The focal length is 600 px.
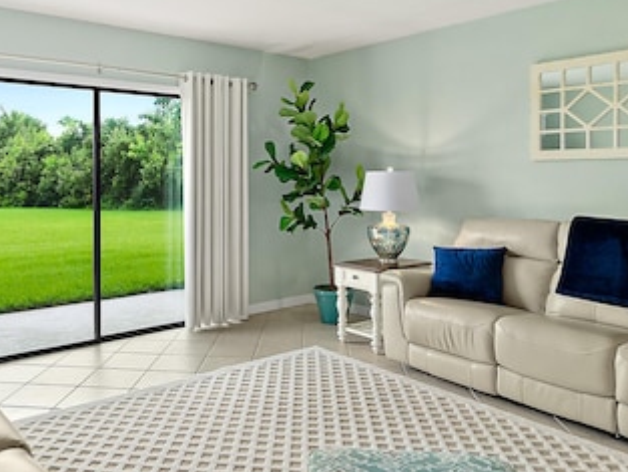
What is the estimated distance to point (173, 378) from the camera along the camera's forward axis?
3.82m

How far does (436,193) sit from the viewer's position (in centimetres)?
504

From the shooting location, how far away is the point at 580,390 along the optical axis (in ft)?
10.5

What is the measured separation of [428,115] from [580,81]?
47.7 inches

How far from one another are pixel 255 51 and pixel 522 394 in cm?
366

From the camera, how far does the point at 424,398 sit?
3.57 m

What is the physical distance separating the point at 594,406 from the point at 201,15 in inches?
135

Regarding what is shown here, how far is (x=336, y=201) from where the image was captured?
5.83 m

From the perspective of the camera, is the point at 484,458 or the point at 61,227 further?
the point at 61,227

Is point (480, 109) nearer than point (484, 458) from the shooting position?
No

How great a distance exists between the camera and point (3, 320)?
4384 millimetres

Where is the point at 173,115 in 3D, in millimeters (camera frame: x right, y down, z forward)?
(-1231, -1053, 5021)

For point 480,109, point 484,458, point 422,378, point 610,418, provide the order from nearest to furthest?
point 484,458 → point 610,418 → point 422,378 → point 480,109

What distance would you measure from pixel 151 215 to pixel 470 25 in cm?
300

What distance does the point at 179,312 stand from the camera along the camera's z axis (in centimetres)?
524

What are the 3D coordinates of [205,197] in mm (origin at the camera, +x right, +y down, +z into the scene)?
(-944, -336, 5044)

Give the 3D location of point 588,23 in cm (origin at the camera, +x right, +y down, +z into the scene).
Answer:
(179, -142, 407)

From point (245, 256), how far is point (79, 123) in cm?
185

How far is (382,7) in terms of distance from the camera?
4.21 m

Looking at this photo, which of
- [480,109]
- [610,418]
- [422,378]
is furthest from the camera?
[480,109]

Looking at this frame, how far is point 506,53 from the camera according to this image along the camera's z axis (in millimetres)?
4478

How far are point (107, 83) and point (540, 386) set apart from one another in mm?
3626

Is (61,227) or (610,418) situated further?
(61,227)
